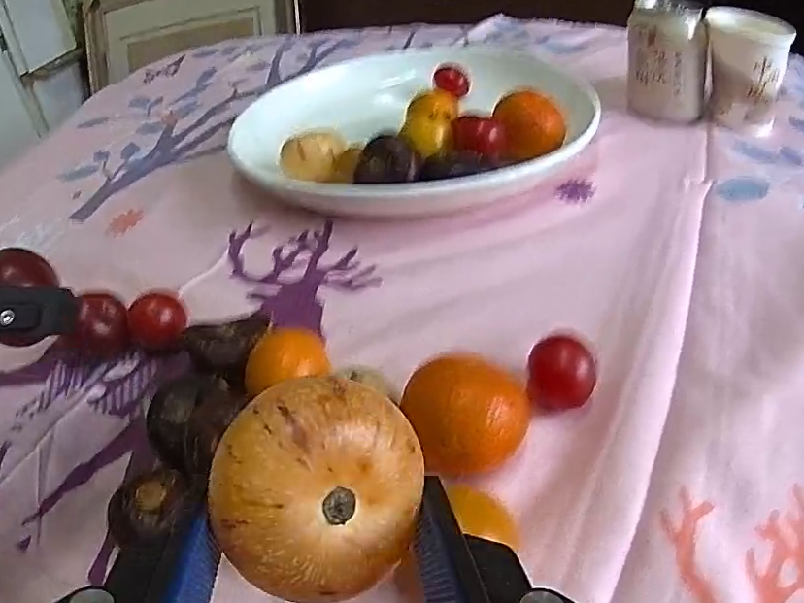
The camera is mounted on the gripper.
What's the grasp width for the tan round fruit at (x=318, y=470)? Close to 3.8 centimetres.
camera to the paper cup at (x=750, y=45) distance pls That's 29.4 centimetres.
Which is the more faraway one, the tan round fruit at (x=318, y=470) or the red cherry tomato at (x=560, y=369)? The farther one is the red cherry tomato.
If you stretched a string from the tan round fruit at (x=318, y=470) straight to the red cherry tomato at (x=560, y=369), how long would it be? 14.2 centimetres or so.
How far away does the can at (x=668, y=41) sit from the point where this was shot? I'd estimate 33.5 centimetres.
